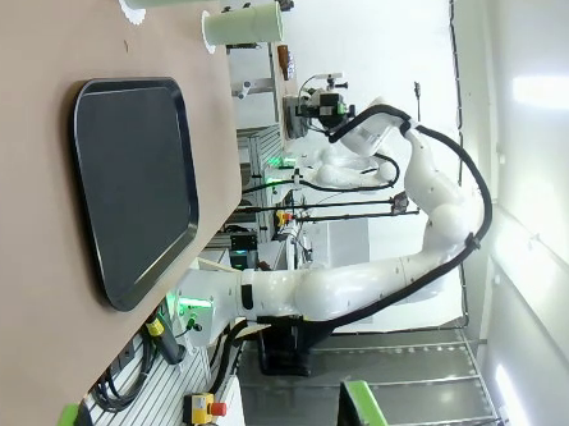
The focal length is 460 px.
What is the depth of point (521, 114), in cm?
285.4
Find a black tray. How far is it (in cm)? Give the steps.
Pixel: (128, 124)
Edges: (121, 80), (149, 287)
Size in the image = sqrt((149 - 121)^2 + (287 - 80)^2) = 209 px
Physical size: about 26.3 cm
Distance from the camera = focal length * physical size / size in the image = 460 * 26.3 / 209 = 57.9 cm
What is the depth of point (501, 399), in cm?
329.5
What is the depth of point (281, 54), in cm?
231.5
